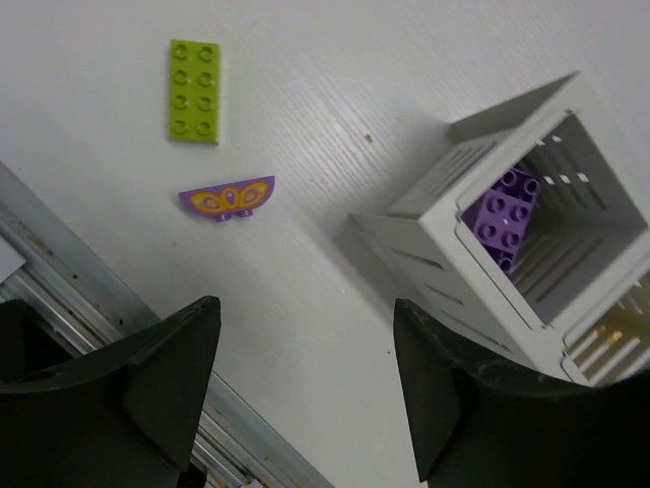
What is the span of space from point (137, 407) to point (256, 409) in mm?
258

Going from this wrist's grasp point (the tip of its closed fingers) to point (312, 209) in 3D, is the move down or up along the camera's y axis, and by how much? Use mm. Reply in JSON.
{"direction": "up", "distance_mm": 46}

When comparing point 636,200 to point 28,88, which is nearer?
point 636,200

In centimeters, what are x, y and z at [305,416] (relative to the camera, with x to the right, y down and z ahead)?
(-1.0, 14.0, 33.0)

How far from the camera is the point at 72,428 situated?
62 millimetres

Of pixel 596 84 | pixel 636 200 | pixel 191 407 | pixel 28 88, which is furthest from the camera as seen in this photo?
pixel 596 84

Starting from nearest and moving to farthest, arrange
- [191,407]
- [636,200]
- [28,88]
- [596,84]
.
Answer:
1. [191,407]
2. [636,200]
3. [28,88]
4. [596,84]

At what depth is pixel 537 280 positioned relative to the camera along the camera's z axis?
217 mm

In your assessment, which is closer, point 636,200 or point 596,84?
point 636,200

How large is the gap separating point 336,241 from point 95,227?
17.5 cm

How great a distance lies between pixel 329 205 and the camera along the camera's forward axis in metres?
0.305

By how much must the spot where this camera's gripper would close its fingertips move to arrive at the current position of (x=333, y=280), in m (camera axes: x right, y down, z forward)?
(0.018, 0.008, 0.165)

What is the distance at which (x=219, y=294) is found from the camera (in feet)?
0.995

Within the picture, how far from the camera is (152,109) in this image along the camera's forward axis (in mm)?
276

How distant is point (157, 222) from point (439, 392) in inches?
9.89

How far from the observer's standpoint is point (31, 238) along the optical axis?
0.277 metres

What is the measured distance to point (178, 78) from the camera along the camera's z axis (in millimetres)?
261

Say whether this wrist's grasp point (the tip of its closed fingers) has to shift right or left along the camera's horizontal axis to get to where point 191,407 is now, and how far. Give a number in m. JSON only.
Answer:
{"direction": "left", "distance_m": 0.032}

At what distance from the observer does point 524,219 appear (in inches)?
8.82

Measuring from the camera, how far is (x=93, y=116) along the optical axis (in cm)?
27.1

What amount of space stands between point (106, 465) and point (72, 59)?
28.1cm

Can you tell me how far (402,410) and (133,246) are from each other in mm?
256

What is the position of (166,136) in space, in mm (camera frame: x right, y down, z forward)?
(-107, -78, 280)

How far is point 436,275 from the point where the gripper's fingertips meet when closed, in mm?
114

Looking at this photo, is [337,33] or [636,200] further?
[337,33]

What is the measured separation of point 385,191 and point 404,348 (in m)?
0.202

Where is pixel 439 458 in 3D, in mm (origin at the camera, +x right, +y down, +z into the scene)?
(27, 46, 87)
